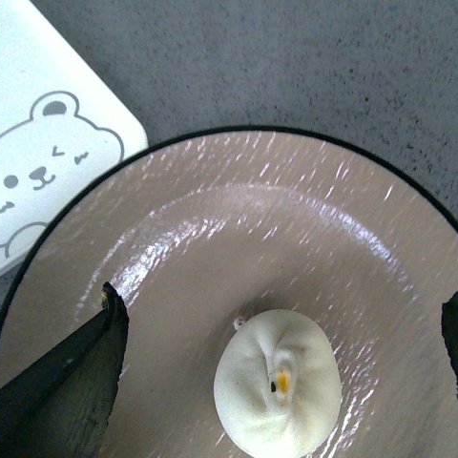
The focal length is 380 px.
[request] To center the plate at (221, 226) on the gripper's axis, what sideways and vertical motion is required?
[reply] To line the gripper up with the plate at (221, 226) in its own frame, it should move 21 mm left and 22 mm down.
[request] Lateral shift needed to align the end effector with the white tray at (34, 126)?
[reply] 146 mm left, more or less.
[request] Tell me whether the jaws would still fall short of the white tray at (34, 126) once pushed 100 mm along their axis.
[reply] yep
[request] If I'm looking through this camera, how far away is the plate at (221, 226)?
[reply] The camera is 190 mm from the plate at (221, 226).
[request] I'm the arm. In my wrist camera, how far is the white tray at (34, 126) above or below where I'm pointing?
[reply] Shift 7 mm up to line up.
